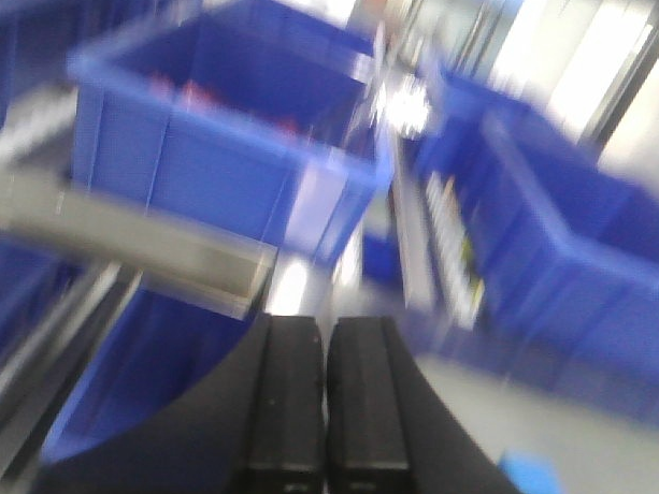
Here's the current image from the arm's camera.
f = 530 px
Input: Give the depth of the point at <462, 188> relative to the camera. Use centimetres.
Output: It's 99.4 centimetres away.
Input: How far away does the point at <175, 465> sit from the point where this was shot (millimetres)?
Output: Depth: 65 millimetres.
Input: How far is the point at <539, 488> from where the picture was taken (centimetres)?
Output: Estimated at 38.4 centimetres.
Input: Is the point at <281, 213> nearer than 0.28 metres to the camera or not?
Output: nope
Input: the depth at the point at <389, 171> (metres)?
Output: Around 0.601 metres.
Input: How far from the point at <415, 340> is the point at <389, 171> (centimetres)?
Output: I'd say 19.0 centimetres.
